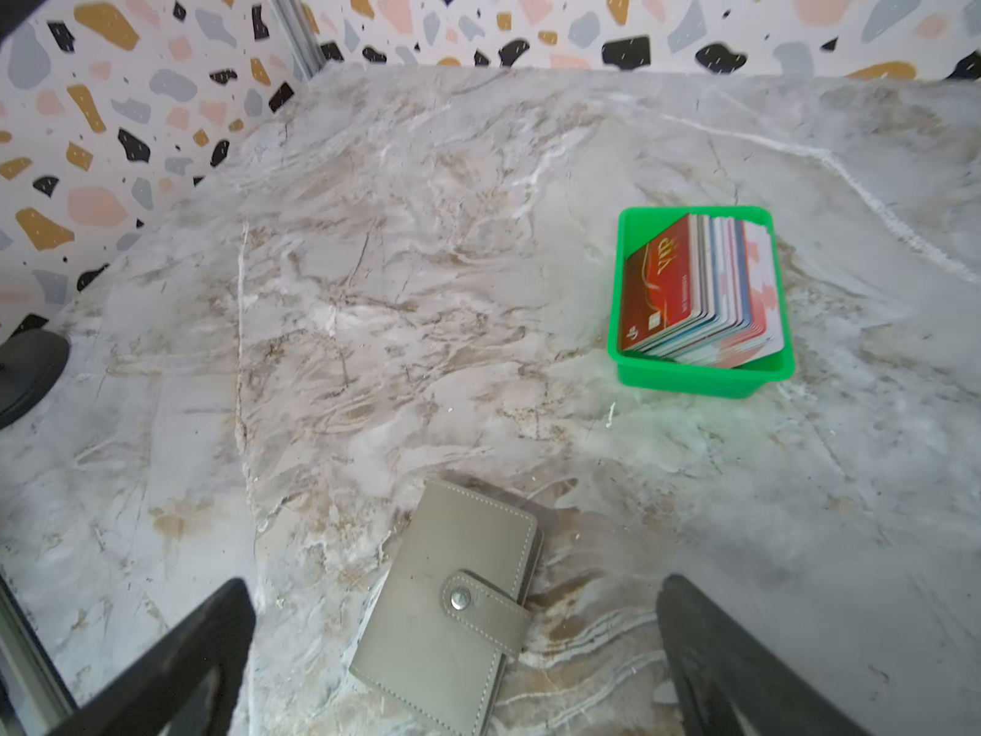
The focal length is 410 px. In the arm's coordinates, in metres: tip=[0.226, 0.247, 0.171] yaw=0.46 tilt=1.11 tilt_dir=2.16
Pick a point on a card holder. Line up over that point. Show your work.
Card holder: pixel (447, 624)
Where the gripper would land: (525, 644)
Gap right in the picture ≈ -0.039 m
Gap up in the picture ≈ 0.008 m
Picture right, in the arm's axes = (cos(yaw), sin(yaw)) = (cos(0.46), sin(0.46)) = (0.896, 0.444)
Picture up, in the arm's axes = (-sin(yaw), cos(yaw)) = (-0.444, 0.896)
Move = gap right · picture right + gap up · picture up = -0.039 · (0.896, 0.444) + 0.008 · (-0.444, 0.896) = (-0.038, -0.010) m
Goal = tip + move = (0.226, 0.247) + (-0.038, -0.010) = (0.188, 0.237) m
Distance to move = √((-0.038)² + (-0.010)²) = 0.039 m
Lined up before moving (within 0.02 m)? 0.039 ≥ 0.02, so no
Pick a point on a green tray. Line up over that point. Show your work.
Green tray: pixel (656, 374)
Where the gripper would land: (525, 644)
Gap right in the picture ≈ 0.095 m
Gap up in the picture ≈ 0.128 m
Picture right, in the arm's axes = (cos(yaw), sin(yaw)) = (cos(0.46), sin(0.46)) = (0.896, 0.444)
Picture up, in the arm's axes = (-sin(yaw), cos(yaw)) = (-0.444, 0.896)
Move = gap right · picture right + gap up · picture up = 0.095 · (0.896, 0.444) + 0.128 · (-0.444, 0.896) = (0.028, 0.157) m
Goal = tip + move = (0.226, 0.247) + (0.028, 0.157) = (0.254, 0.404) m
Distance to move = √(0.028² + 0.157²) = 0.159 m
Lined up before moving (within 0.02 m)? 0.159 ≥ 0.02, so no
